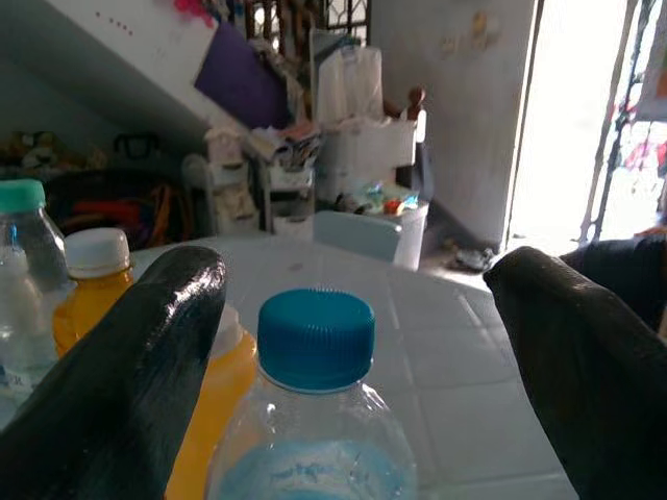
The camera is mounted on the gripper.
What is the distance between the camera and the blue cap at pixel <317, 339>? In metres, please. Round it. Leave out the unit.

0.10

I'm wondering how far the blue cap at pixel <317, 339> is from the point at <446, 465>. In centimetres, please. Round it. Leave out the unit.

28

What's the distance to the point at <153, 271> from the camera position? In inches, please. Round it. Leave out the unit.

3

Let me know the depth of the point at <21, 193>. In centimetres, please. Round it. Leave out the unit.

27

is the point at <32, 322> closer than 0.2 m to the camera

no

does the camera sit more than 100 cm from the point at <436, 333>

no

